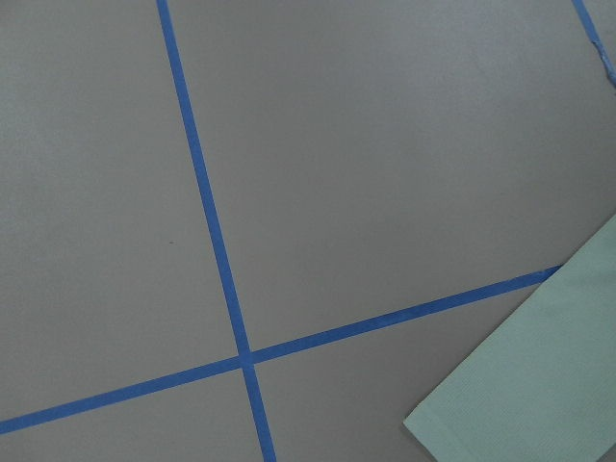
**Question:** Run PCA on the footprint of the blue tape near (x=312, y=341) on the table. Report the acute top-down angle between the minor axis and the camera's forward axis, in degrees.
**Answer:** 15

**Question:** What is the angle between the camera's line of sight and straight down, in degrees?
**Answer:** 11

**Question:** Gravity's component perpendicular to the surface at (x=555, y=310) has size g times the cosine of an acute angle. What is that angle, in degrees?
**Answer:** 0

